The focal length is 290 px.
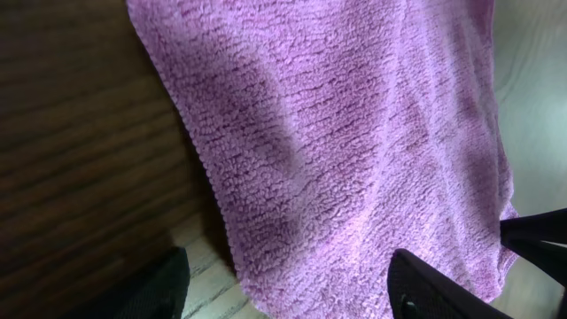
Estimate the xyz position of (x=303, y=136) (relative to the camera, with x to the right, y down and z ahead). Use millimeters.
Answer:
(8, -11, 128)

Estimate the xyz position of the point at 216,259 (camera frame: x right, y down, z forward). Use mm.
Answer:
(-27, 38, 111)

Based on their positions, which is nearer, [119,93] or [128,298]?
[128,298]

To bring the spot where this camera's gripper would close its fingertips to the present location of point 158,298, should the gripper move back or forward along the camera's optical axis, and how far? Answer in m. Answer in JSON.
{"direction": "back", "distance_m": 0.018}

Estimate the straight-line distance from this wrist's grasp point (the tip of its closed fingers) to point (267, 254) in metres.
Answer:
0.018

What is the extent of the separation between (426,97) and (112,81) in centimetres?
17.6

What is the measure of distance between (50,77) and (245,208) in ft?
0.238

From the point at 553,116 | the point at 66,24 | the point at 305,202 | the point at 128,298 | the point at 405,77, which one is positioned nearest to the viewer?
the point at 128,298

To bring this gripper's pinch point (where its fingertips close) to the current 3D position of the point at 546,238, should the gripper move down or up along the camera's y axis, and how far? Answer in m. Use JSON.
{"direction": "down", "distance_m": 0.026}

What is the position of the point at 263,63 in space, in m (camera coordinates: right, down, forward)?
(-0.009, -0.039, 0.117)

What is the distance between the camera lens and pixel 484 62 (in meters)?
0.243

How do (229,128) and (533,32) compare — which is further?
(533,32)

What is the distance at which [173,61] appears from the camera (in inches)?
3.87

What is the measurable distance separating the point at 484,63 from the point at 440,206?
0.140 meters

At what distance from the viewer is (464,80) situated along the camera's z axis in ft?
0.720

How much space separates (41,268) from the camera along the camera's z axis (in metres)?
0.080

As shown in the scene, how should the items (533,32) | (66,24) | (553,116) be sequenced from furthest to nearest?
(553,116), (533,32), (66,24)

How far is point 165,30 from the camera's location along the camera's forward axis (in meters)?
0.097

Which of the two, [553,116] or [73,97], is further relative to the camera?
[553,116]

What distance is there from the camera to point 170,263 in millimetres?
84

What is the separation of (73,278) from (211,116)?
6.6 centimetres

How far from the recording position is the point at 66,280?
0.273ft

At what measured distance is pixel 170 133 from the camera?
3.98 inches

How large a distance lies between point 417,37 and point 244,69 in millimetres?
129

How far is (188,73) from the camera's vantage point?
10.1 cm

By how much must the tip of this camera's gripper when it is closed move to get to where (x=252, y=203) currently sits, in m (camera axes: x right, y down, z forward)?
(-0.012, -0.017, 0.015)
